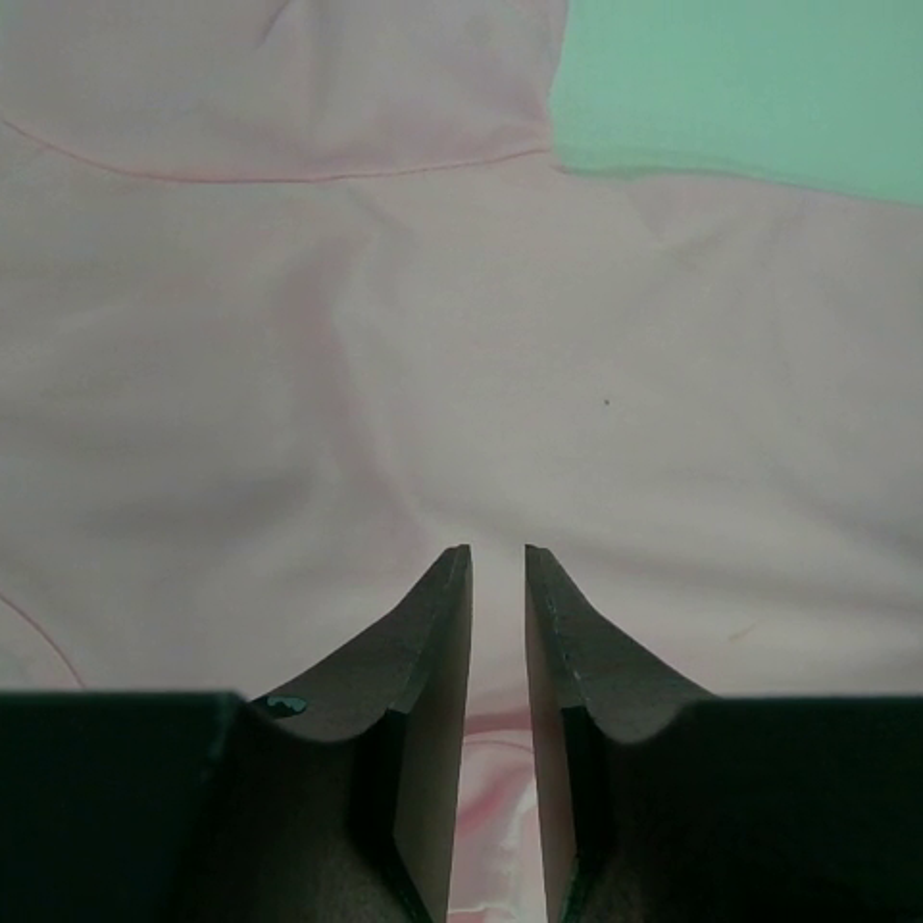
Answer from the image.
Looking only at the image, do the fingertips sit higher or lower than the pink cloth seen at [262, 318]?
lower

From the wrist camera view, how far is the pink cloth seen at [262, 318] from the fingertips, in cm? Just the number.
13.1

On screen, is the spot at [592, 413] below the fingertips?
no

